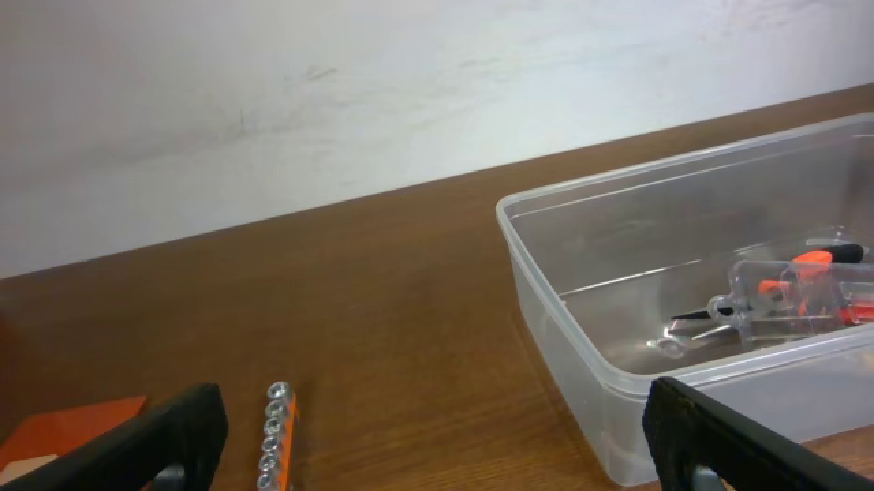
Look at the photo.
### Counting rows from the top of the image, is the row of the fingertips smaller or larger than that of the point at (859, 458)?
The row number is smaller for the fingertips.

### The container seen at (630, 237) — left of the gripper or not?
no

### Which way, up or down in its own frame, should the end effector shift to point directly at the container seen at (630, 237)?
For pointing at the container seen at (630, 237), the required vertical shift in the gripper's own frame is down.

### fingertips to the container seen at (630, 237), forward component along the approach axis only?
The axial distance from the jaws to the container seen at (630, 237) is 25.1 centimetres.

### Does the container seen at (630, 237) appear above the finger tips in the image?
Yes.

